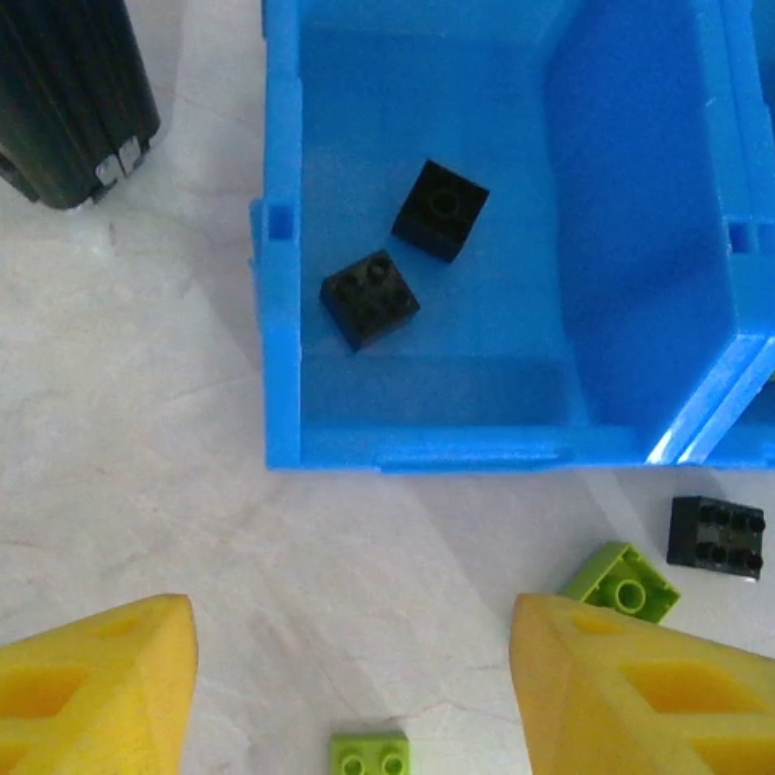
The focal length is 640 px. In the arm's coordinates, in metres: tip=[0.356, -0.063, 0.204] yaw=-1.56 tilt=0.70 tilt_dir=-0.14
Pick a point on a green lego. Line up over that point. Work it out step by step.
Green lego: pixel (377, 746)
Going straight down, the gripper lands at: (294, 574)
Error right in the picture ≈ 0.033 m
Error up in the picture ≈ -0.066 m
Picture right, in the arm's axes = (cos(yaw), sin(yaw)) = (cos(-1.56), sin(-1.56)) = (0.011, -1.000)
Picture up, in the arm's axes = (-sin(yaw), cos(yaw)) = (1.000, 0.011)
Move = error right · picture right + error up · picture up = 0.033 · (0.011, -1.000) + (-0.066) · (1.000, 0.011) = (-0.066, -0.034) m
Goal = tip + move = (0.356, -0.063) + (-0.066, -0.034) = (0.290, -0.097) m
Distance to move = √((-0.066)² + (-0.034)²) = 0.074 m
Lined up to begin with (within 0.02 m)? 0.074 ≥ 0.02, so no
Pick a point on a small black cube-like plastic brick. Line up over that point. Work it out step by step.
Small black cube-like plastic brick: pixel (444, 202)
Going straight down, the gripper lands at: (294, 574)
Error right in the picture ≈ 0.064 m
Error up in the picture ≈ 0.162 m
Picture right, in the arm's axes = (cos(yaw), sin(yaw)) = (cos(-1.56), sin(-1.56)) = (0.011, -1.000)
Picture up, in the arm's axes = (-sin(yaw), cos(yaw)) = (1.000, 0.011)
Move = error right · picture right + error up · picture up = 0.064 · (0.011, -1.000) + 0.162 · (1.000, 0.011) = (0.163, -0.062) m
Goal = tip + move = (0.356, -0.063) + (0.163, -0.062) = (0.519, -0.125) m
Distance to move = √(0.163² + (-0.062)²) = 0.174 m
Lined up to begin with (within 0.02 m)? 0.174 ≥ 0.02, so no
